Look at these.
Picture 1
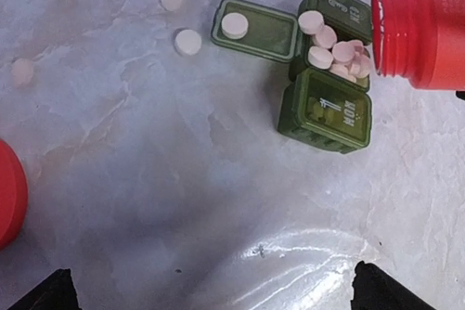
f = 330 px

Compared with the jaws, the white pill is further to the right in the image.
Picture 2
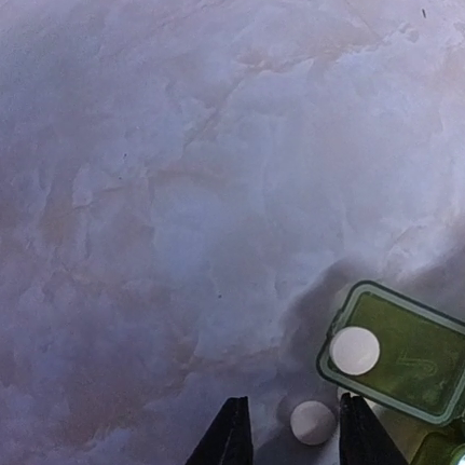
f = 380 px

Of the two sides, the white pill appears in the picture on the right.
